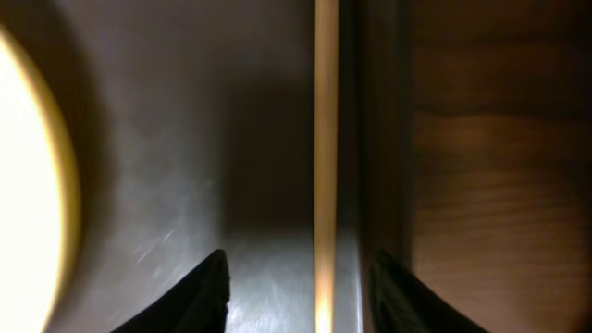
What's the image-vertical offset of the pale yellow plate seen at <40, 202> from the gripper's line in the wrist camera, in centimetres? 1.7 cm up
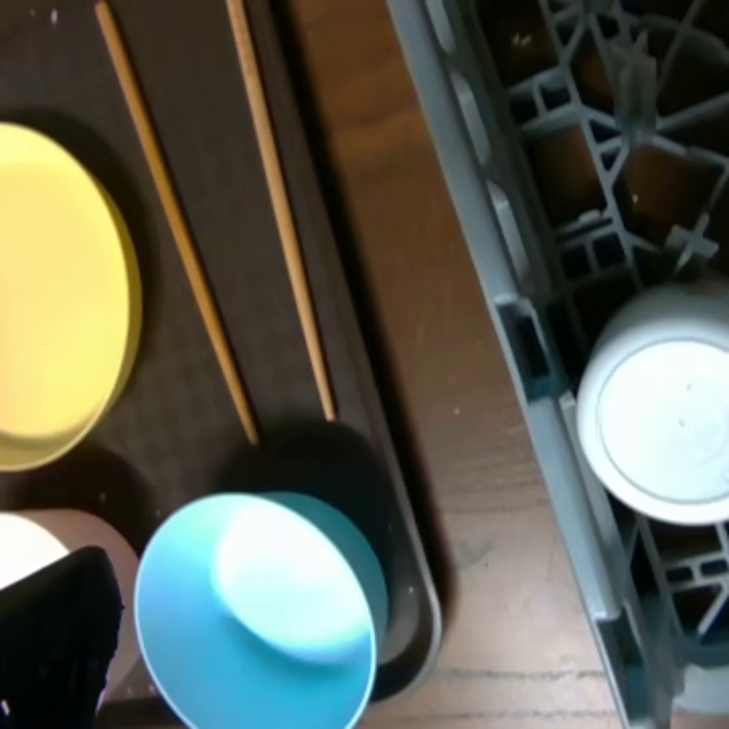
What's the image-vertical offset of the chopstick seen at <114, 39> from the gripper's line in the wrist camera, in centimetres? 8.3 cm up
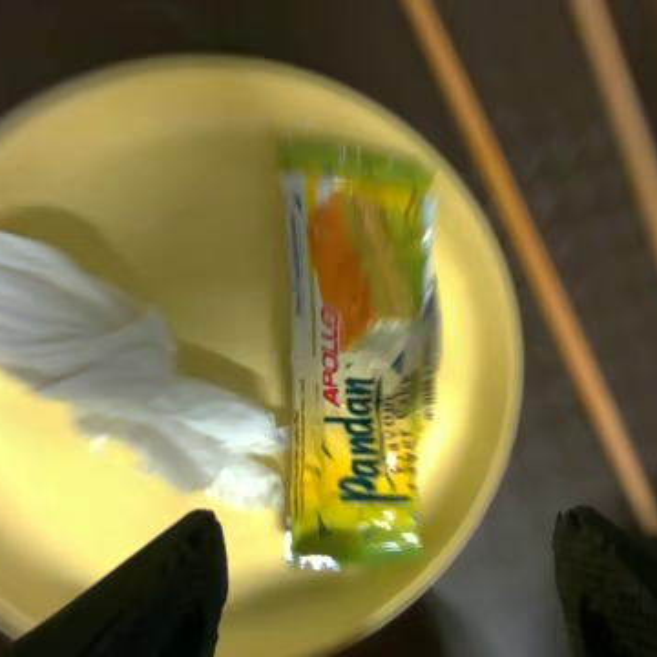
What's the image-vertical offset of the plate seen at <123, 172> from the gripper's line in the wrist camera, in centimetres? 3.4 cm up
